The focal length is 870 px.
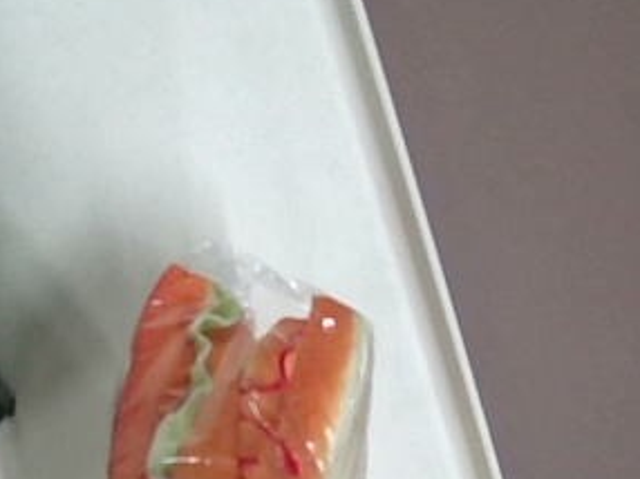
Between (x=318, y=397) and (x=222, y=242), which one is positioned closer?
(x=318, y=397)

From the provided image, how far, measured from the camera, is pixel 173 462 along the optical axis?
0.126 m

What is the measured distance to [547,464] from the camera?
0.296m

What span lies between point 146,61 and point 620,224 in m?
0.167

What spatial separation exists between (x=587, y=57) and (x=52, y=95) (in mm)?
174

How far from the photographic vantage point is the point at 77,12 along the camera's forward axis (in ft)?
0.826

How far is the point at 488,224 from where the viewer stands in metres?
0.288

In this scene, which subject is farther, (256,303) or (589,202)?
(589,202)

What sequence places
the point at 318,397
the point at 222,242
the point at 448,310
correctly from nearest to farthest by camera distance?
the point at 318,397, the point at 222,242, the point at 448,310

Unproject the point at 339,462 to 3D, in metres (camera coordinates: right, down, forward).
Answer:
(0.003, 0.035, 0.134)

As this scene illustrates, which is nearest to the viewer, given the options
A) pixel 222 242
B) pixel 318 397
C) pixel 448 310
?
pixel 318 397

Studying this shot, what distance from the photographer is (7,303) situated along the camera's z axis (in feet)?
0.810

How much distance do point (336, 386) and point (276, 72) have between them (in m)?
0.149

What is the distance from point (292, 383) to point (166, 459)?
0.93 inches

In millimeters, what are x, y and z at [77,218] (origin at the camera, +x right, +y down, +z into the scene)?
(-72, -6, 252)

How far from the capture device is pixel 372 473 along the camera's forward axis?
0.910 feet

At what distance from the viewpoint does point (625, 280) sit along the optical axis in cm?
30.2

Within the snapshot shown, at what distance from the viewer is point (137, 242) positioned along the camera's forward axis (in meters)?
0.257

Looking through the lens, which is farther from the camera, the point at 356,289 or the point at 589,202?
the point at 589,202

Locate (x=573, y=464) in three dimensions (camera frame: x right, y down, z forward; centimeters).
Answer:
(8.8, 7.9, 29.8)

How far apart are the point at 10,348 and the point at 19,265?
0.080ft

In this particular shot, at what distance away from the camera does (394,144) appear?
0.278 m

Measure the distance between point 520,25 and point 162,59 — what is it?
11.7cm
